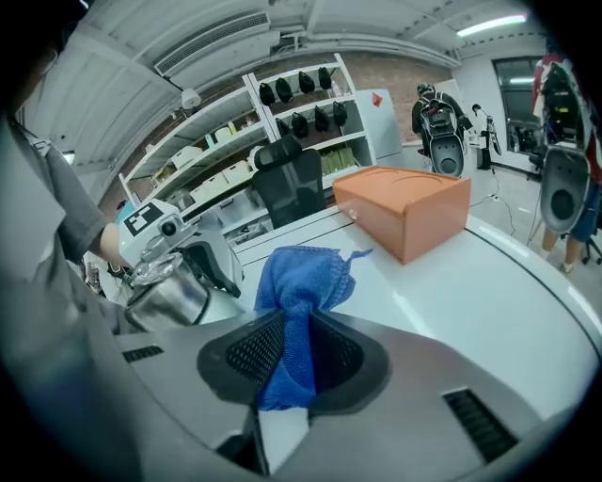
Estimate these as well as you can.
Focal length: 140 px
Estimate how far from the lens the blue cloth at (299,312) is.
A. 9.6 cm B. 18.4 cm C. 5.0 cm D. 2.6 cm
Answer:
A
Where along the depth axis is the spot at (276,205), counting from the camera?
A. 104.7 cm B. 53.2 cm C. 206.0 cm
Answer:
A
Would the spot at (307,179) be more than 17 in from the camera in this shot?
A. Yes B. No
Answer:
A
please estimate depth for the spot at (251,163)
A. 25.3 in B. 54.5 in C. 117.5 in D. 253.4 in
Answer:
B
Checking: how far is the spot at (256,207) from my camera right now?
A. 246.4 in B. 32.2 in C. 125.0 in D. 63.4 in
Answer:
D
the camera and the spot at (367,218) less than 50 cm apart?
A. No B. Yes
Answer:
B
